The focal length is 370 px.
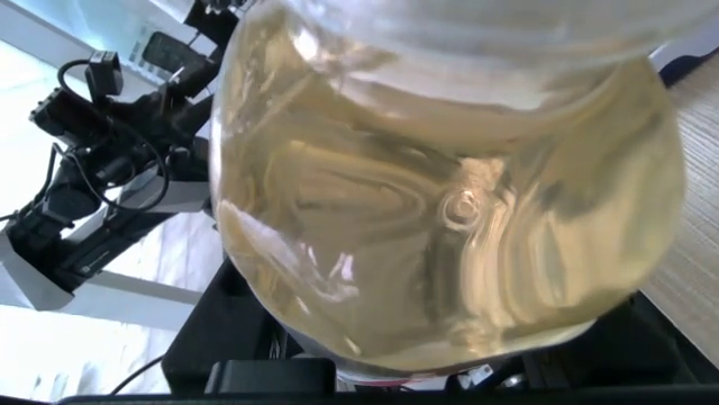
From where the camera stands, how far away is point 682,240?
33.0cm

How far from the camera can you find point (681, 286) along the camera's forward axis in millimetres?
319

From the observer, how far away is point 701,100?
364 mm

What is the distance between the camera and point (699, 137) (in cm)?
35.3

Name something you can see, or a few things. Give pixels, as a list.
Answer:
- drink bottle [451,192]
